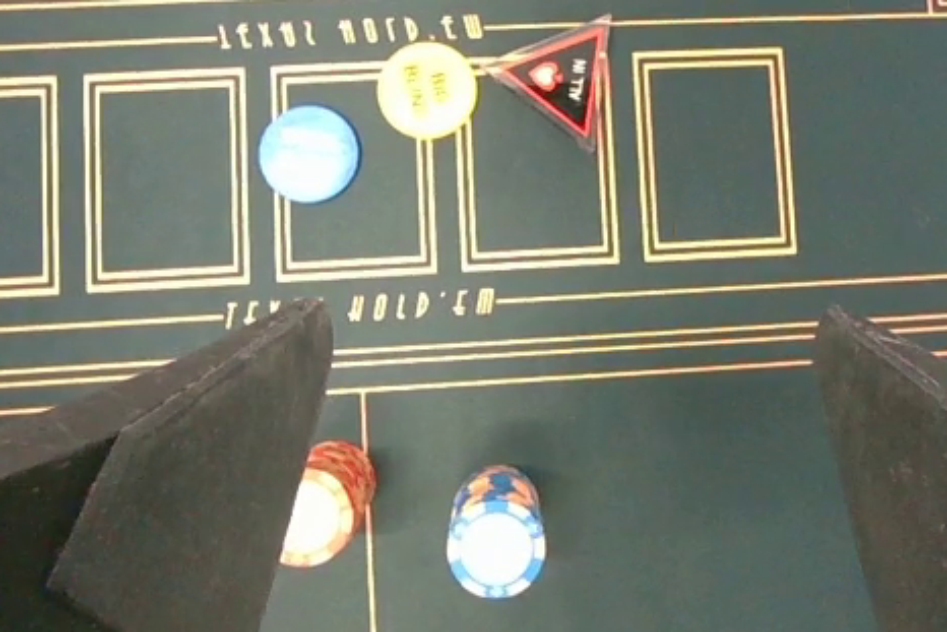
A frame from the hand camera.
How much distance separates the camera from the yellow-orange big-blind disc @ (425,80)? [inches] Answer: 15.8
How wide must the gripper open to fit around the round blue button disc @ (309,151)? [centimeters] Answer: 4.9
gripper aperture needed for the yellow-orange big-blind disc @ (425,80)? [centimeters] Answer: 5.0
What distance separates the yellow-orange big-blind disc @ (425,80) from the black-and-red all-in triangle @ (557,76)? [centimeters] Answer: 6.6
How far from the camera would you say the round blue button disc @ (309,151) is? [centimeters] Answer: 39.6
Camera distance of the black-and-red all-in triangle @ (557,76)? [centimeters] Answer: 40.3
